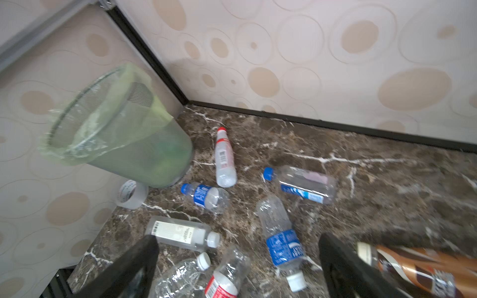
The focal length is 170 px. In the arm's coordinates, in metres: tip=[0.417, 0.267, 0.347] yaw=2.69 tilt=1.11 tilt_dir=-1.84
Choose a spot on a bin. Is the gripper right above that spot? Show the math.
Bin: at (116, 139)
Where the gripper would land: (288, 261)
Offset right in the picture ≈ -0.302 m
Offset up in the picture ≈ 0.206 m
Picture right, in the arm's axes = (cos(yaw), sin(yaw)) = (cos(2.69), sin(2.69)) = (-0.900, 0.436)
Picture up, in the arm's axes = (-sin(yaw), cos(yaw)) = (-0.436, -0.900)
Move = offset right × picture right + offset up × picture up = -0.302 × (-0.900, 0.436) + 0.206 × (-0.436, -0.900) = (0.182, -0.317) m
Goal = tip + move = (0.417, 0.267) + (0.182, -0.317) = (0.599, -0.050) m
Distance to move = √(0.182² + (-0.317)²) = 0.366 m
Lined up (within 0.02 m)? 0.366 ≥ 0.02, so no
